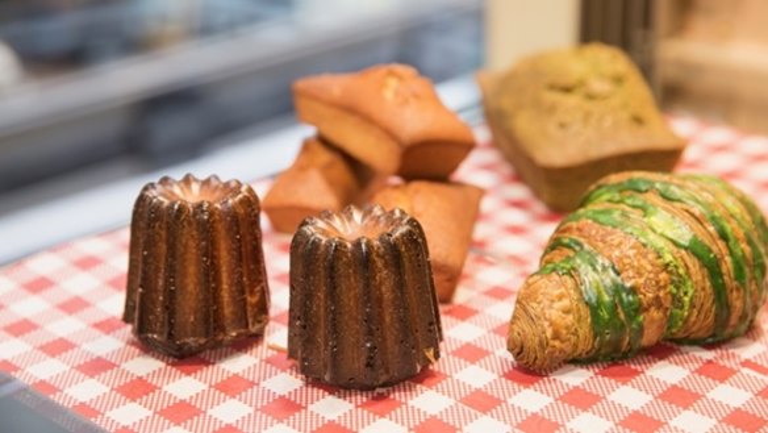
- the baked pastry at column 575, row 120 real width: 7.8 centimeters
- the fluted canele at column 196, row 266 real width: 4.4 centimeters
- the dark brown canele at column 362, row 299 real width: 4.6 centimeters
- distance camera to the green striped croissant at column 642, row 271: 66.2 centimeters
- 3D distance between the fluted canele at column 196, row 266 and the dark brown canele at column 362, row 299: 6.1 centimeters
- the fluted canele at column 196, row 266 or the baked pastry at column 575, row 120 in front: the fluted canele
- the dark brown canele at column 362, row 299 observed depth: 64.3 centimeters
